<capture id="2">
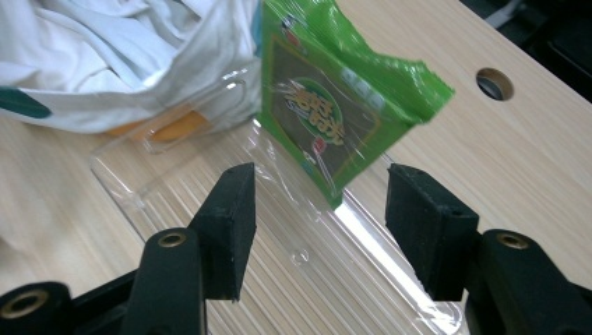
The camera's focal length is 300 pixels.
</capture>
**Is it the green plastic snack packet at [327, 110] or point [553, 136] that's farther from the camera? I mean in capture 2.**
point [553, 136]

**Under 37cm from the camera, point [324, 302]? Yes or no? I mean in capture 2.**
yes

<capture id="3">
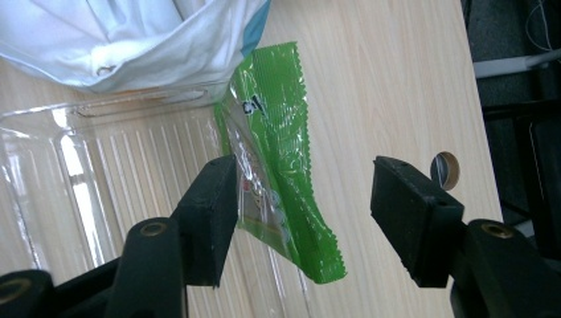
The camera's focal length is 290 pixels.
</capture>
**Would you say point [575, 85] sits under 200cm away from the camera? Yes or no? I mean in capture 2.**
yes

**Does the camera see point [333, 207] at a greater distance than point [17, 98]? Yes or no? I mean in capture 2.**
yes

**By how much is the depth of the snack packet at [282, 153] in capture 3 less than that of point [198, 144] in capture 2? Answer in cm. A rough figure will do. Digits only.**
14

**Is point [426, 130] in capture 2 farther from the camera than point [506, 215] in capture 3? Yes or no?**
no

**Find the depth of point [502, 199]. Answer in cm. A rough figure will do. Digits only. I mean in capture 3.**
125

